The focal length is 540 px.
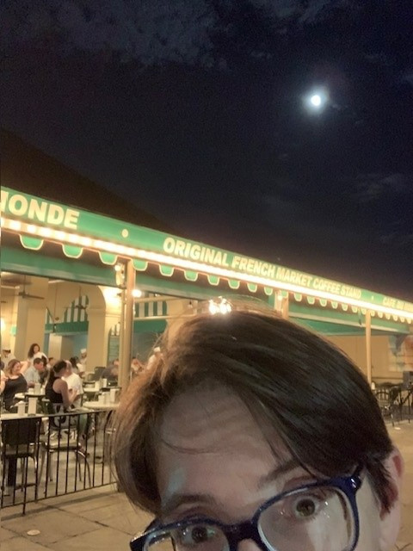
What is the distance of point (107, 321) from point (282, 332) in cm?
1459

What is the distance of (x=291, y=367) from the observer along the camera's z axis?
1.15 metres

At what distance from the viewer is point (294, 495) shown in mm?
1026

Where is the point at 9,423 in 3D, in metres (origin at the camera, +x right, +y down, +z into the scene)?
(-2.21, 1.65, 6.01)

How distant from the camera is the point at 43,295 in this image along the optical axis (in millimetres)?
18438

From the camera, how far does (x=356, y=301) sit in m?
11.8

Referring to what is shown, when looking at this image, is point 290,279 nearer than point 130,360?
No

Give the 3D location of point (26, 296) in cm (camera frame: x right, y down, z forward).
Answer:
(-594, 69, 1772)

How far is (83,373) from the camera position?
15789mm

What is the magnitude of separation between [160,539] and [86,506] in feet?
17.2

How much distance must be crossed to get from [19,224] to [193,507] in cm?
499

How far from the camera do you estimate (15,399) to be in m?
9.11

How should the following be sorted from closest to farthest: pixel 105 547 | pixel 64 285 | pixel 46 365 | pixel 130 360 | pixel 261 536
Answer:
pixel 261 536, pixel 105 547, pixel 130 360, pixel 46 365, pixel 64 285

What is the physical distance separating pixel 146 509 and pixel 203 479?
40 cm

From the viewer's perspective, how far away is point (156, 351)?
1.42 meters

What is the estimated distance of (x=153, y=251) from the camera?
704cm

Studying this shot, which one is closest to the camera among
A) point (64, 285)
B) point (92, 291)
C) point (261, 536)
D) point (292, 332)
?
point (261, 536)

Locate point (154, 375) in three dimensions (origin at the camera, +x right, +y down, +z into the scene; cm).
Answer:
(-13, 25, 131)

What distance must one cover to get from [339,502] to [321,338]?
371 mm

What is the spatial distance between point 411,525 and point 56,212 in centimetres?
490

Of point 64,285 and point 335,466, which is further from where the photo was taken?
point 64,285

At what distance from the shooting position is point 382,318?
669 inches
